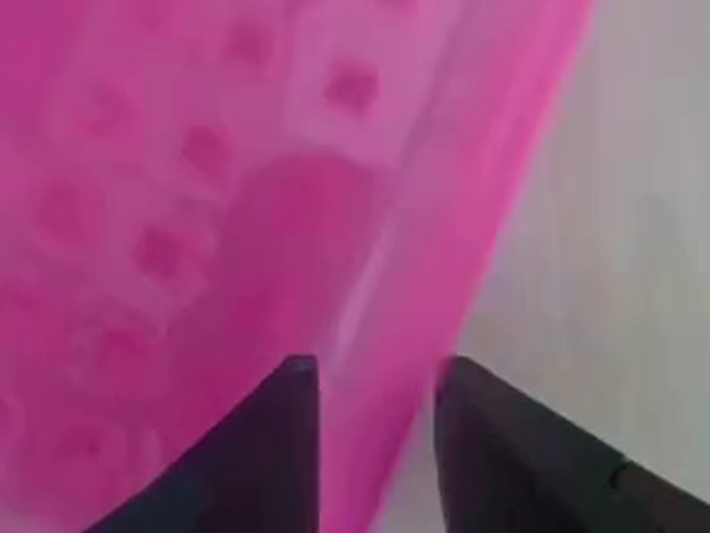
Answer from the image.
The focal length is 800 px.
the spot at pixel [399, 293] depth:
11 cm
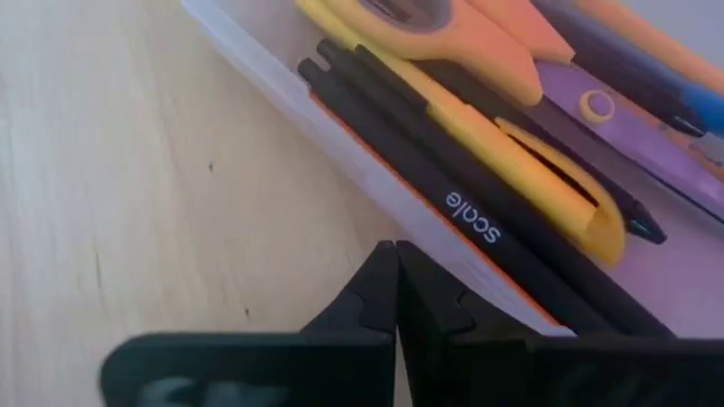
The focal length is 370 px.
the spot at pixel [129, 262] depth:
11 cm
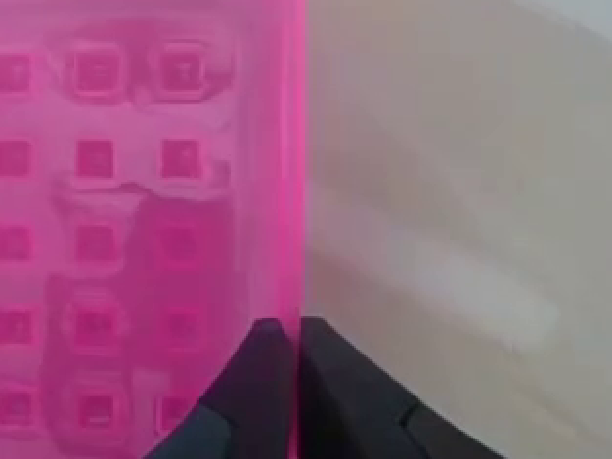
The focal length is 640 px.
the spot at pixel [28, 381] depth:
11 cm
